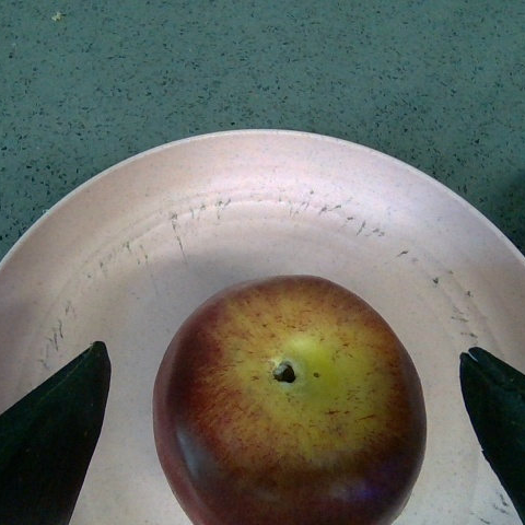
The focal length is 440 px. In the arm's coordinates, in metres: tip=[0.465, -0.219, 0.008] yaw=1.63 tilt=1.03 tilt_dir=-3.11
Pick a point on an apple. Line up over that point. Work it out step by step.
Apple: pixel (291, 399)
Where the gripper would land: (277, 364)
Gap right in the picture: about 0.003 m
Gap up in the picture: about -0.008 m
Picture right, in the arm's axes = (cos(yaw), sin(yaw)) = (cos(1.63), sin(1.63)) = (-0.059, 0.998)
Picture up, in the arm's axes = (-sin(yaw), cos(yaw)) = (-0.998, -0.059)
Move = gap right * picture right + gap up * picture up = 0.003 * (-0.059, 0.998) + (-0.008) * (-0.998, -0.059) = (0.008, 0.003) m
Target = tip + move = (0.465, -0.219) + (0.008, 0.003) = (0.473, -0.216) m
Distance to move = sqrt(0.008^2 + 0.003^2) = 0.009 m
Lined up to begin with (within 0.02 m)? 0.009 < 0.02, so yes
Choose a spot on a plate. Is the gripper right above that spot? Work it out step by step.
Plate: pixel (220, 219)
Where the gripper would land: (277, 364)
Gap right in the picture: about -0.015 m
Gap up in the picture: about 0.084 m
Picture right, in the arm's axes = (cos(yaw), sin(yaw)) = (cos(1.63), sin(1.63)) = (-0.059, 0.998)
Picture up, in the arm's axes = (-sin(yaw), cos(yaw)) = (-0.998, -0.059)
Move = gap right * picture right + gap up * picture up = -0.015 * (-0.059, 0.998) + 0.084 * (-0.998, -0.059) = (-0.083, -0.020) m
Target = tip + move = (0.465, -0.219) + (-0.083, -0.020) = (0.382, -0.239) m
Distance to move = sqrt((-0.083)^2 + (-0.020)^2) = 0.085 m
Lined up (within 0.02 m)? 0.085 >= 0.02, so no
